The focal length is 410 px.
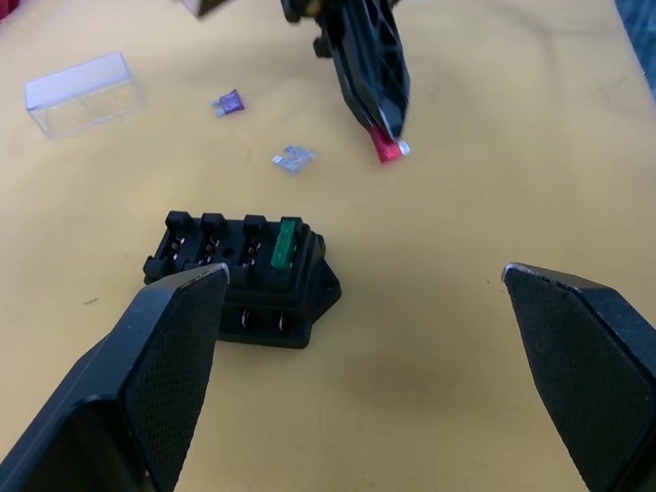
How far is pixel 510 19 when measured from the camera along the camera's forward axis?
291 mm

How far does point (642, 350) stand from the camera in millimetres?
62

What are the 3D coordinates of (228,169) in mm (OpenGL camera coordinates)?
(-57, 43, -231)

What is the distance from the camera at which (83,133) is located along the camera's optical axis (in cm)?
26.5

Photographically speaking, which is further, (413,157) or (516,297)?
(413,157)

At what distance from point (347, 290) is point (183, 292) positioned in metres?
0.111

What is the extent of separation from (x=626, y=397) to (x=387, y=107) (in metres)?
0.162

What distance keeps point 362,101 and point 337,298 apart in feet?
0.329

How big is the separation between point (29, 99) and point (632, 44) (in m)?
0.378

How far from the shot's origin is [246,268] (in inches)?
5.66

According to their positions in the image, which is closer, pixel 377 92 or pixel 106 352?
pixel 106 352

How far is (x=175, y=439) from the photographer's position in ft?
0.232

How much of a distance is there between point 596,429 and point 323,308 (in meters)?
0.106

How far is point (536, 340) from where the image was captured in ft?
0.290

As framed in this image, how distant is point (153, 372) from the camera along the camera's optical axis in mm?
62

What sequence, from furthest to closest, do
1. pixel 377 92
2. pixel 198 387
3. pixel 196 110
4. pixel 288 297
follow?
pixel 196 110 > pixel 377 92 > pixel 288 297 > pixel 198 387

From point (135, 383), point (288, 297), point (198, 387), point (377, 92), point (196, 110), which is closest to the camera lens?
point (135, 383)

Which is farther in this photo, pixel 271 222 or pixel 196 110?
pixel 196 110

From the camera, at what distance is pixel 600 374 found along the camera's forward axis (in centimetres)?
6.7

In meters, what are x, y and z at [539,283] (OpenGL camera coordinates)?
(0.046, -0.008, -0.087)

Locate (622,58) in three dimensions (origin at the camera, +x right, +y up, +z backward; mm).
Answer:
(187, 118, -253)

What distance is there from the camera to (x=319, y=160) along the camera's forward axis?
229mm

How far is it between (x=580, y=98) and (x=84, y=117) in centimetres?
30.6
